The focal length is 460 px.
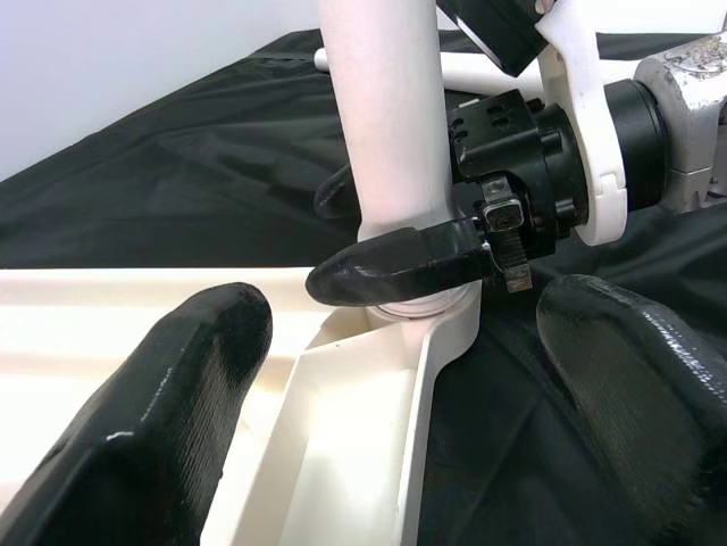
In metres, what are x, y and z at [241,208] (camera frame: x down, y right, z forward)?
(-0.045, -0.090, 0.331)

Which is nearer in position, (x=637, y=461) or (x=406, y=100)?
(x=637, y=461)

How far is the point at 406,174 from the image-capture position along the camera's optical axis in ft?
0.52

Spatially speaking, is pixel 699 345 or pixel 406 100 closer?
pixel 699 345

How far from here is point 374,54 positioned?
0.453 ft

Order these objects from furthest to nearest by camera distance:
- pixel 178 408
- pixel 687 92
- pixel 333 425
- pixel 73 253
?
pixel 73 253
pixel 333 425
pixel 687 92
pixel 178 408

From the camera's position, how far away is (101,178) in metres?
0.42

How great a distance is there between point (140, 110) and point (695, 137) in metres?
0.58

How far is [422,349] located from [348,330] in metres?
0.04

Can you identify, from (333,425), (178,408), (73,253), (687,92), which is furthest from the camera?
(73,253)

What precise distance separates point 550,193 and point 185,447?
5.27 inches

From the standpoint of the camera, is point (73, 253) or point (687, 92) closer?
point (687, 92)

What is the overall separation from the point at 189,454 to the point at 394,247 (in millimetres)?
104

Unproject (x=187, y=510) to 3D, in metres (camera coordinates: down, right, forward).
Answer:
(0.033, -0.025, 0.064)

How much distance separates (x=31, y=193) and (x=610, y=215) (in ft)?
1.59

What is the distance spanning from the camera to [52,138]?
489 millimetres

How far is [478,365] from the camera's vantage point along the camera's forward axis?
0.663ft

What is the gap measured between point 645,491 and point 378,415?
12.5cm

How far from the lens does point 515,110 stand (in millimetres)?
159

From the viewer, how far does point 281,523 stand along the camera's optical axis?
0.532 feet

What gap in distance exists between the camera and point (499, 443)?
0.18 meters

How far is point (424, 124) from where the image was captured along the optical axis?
0.15 meters

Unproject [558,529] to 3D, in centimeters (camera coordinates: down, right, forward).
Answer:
(8.4, 6.2, 14.9)
